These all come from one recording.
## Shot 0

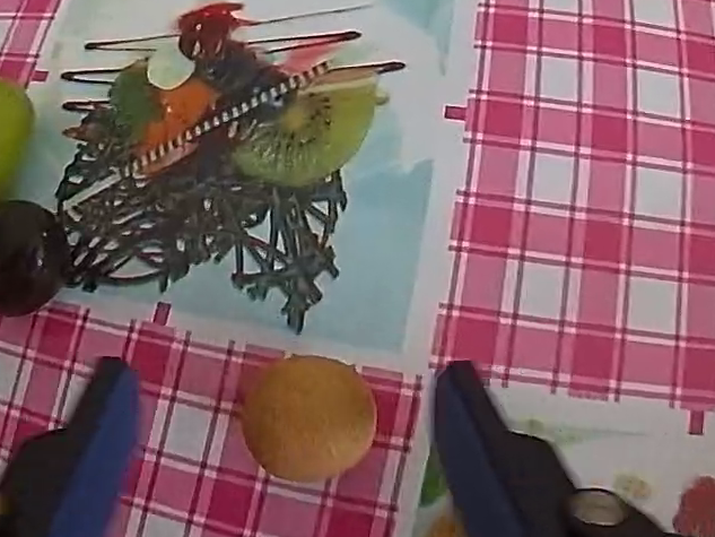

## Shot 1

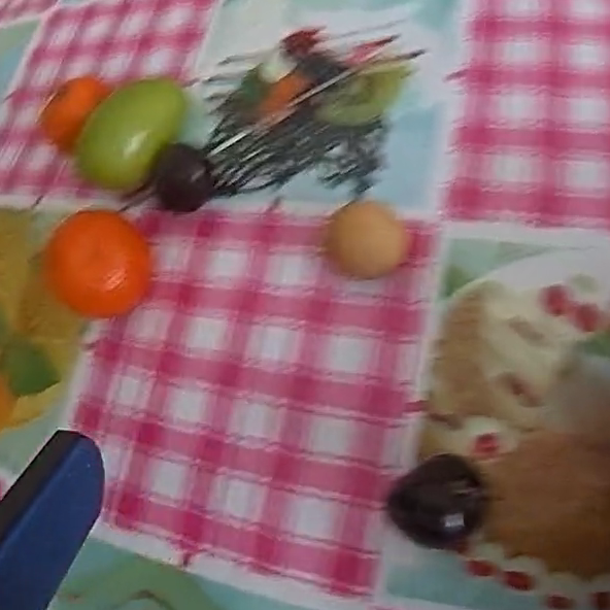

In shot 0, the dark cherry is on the left.
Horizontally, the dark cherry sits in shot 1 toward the right.
